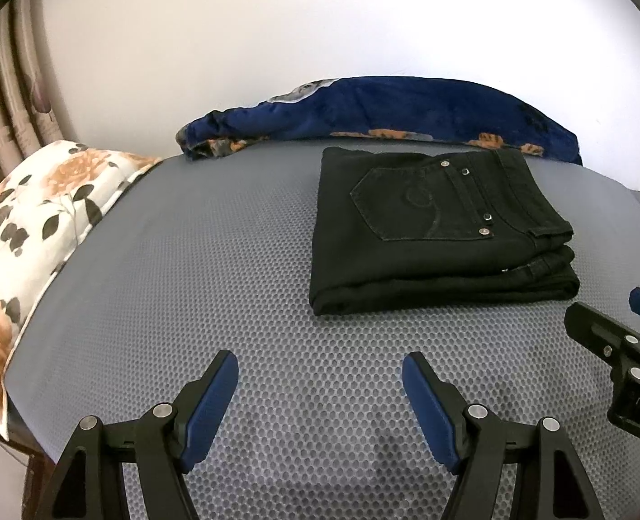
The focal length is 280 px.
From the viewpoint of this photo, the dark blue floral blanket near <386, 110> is 39.9 cm away.
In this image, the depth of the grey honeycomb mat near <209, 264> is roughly 27.0 cm.
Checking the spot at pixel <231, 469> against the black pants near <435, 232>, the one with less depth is the spot at pixel <231, 469>.
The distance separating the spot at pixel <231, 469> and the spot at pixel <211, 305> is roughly 14.1 cm.
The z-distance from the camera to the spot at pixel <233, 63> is 46.3 cm.
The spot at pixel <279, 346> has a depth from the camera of 19.6 cm.
